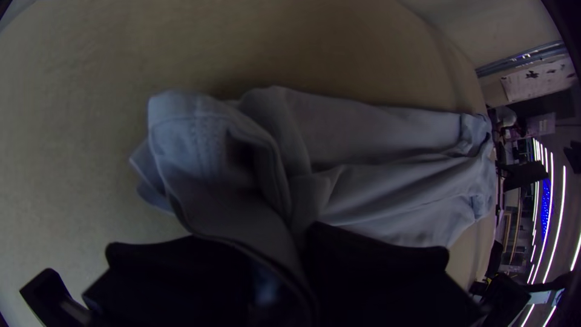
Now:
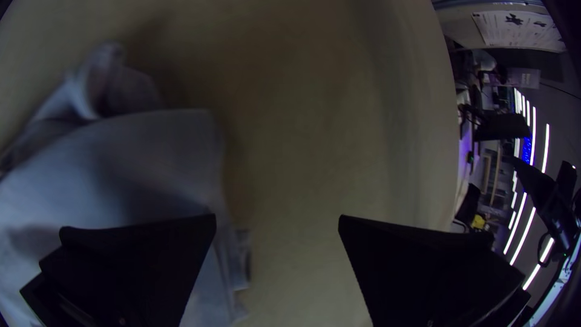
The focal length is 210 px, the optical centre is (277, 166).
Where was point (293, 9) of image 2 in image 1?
[439, 85]
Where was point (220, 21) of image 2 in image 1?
[420, 84]
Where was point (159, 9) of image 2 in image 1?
[396, 60]
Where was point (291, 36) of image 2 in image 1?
[441, 104]
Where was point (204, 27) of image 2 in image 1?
[417, 85]
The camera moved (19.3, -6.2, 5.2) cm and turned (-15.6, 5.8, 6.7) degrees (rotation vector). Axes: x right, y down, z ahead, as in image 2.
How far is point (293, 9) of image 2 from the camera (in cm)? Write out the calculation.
Same point in image 1: (439, 85)
Lens distortion: too large to triangulate
Estimated depth ~ 16.0 cm
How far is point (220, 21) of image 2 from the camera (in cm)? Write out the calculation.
Same point in image 1: (420, 84)
Lens distortion: too large to triangulate
Estimated depth ~ 13.3 cm
